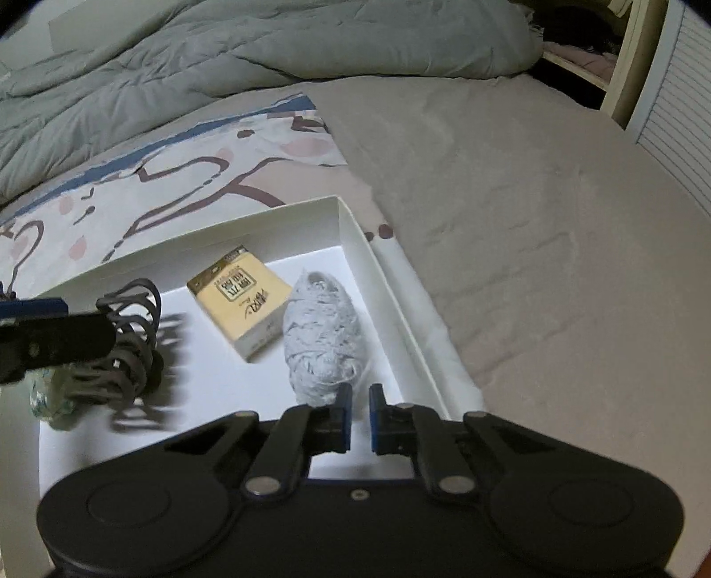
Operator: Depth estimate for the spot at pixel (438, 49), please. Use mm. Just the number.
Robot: 561
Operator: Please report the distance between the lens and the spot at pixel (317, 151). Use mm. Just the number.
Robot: 349
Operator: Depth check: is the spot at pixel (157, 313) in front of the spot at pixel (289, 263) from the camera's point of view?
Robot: Yes.
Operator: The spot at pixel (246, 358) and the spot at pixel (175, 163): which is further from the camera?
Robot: spot at pixel (175, 163)
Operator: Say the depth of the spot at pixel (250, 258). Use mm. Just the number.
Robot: 231
